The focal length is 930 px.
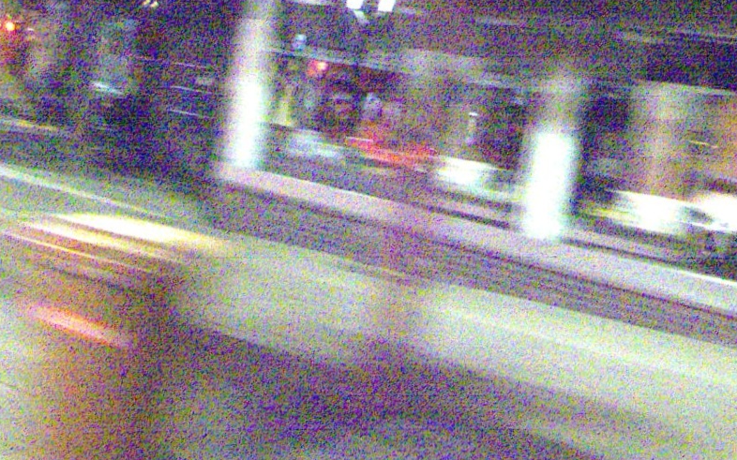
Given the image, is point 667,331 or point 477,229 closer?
point 667,331

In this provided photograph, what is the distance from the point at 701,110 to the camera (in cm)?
763

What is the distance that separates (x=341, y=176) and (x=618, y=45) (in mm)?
6460

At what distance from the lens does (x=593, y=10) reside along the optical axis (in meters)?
1.90

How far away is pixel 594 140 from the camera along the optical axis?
325 inches

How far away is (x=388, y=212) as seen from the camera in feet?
28.1

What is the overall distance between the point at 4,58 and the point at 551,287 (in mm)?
8328

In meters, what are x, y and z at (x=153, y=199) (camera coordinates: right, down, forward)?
(-2.53, -0.37, 11.09)

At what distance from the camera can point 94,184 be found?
1143 cm

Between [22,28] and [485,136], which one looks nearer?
[485,136]

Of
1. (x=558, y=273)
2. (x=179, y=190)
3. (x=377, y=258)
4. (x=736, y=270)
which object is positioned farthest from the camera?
(x=179, y=190)

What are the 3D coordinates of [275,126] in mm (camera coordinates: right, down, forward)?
(-1034, -1115, 10319)

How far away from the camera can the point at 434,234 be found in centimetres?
441

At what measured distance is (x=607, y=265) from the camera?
24.4 ft

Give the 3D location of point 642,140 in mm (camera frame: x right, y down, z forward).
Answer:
(2405, -750, 7958)

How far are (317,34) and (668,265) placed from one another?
6.35m

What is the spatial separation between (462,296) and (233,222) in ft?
9.84

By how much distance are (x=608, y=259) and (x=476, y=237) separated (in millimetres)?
1198

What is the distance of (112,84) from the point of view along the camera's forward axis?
71.9 ft

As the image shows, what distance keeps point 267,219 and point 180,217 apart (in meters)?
1.25

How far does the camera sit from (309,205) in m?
9.00

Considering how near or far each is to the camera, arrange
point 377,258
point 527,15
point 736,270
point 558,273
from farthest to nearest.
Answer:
point 377,258 → point 558,273 → point 736,270 → point 527,15

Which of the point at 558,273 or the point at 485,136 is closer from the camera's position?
the point at 558,273
